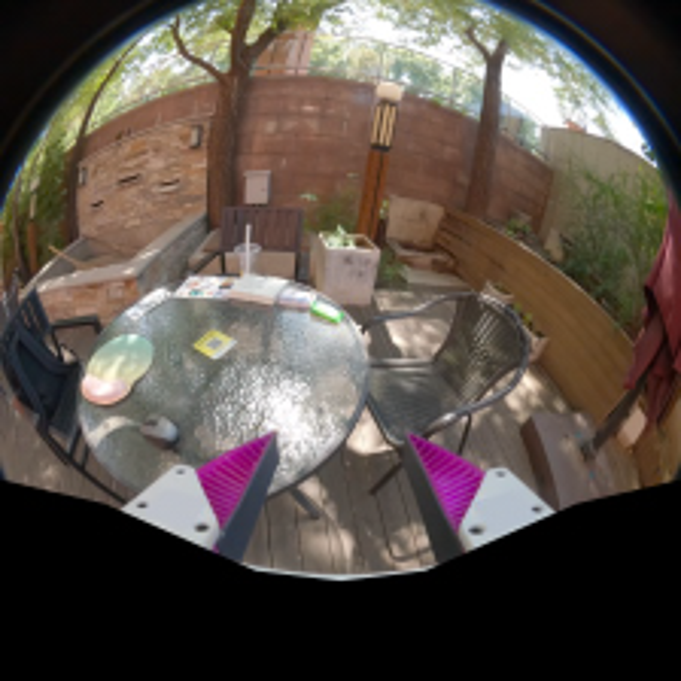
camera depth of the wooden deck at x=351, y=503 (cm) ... 98
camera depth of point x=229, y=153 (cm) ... 246
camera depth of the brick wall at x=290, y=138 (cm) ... 264
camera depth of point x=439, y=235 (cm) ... 360
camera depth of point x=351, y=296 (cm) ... 220
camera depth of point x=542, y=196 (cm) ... 340
